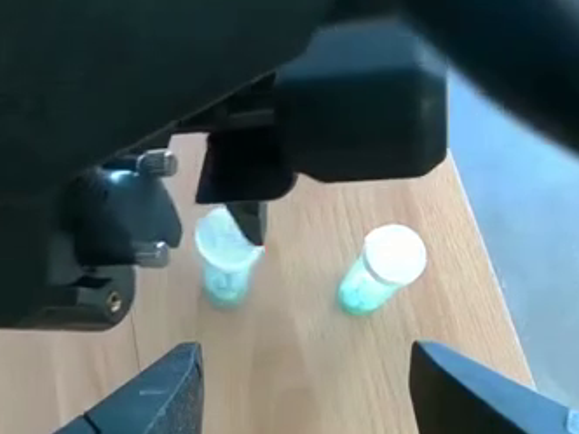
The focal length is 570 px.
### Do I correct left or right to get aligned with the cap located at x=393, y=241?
right

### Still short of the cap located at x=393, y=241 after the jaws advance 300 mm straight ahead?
No

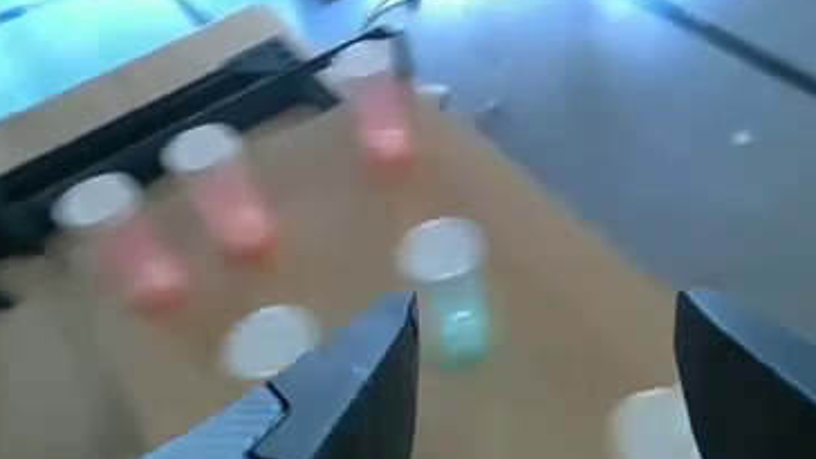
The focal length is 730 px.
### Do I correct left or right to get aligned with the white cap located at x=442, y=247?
left

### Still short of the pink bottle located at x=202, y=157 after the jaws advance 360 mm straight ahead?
No

